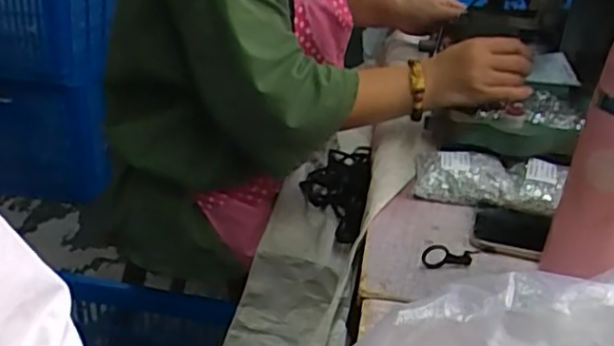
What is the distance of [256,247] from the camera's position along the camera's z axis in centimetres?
88.1

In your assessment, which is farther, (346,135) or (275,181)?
(346,135)

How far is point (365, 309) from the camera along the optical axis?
52.6 cm

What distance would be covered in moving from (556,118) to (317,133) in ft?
0.908

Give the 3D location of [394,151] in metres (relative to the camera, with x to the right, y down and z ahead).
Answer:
(0.109, -0.026, 0.785)

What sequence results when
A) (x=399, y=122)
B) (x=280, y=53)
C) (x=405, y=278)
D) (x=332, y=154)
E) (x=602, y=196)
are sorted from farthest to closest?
(x=332, y=154)
(x=399, y=122)
(x=280, y=53)
(x=405, y=278)
(x=602, y=196)

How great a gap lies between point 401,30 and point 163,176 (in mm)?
479

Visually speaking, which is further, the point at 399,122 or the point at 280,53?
the point at 399,122

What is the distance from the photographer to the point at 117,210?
938 mm

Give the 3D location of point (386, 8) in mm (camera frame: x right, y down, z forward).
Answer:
(131, -273, 1048)

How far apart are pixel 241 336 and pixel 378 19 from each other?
568 mm

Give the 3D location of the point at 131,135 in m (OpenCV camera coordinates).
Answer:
(-0.240, -0.051, 0.868)

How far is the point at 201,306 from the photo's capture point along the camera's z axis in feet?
3.311

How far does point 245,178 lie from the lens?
81.1cm

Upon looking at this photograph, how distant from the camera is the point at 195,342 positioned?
38.78 inches

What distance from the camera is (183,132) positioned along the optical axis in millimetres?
819

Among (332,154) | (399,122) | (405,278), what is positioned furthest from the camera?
(332,154)

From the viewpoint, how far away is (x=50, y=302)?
0.289m

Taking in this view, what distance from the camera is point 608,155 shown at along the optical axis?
46.4 centimetres

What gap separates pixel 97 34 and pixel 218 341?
1.099m

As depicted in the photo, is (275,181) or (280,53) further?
(275,181)

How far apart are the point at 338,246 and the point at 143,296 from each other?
36.3cm
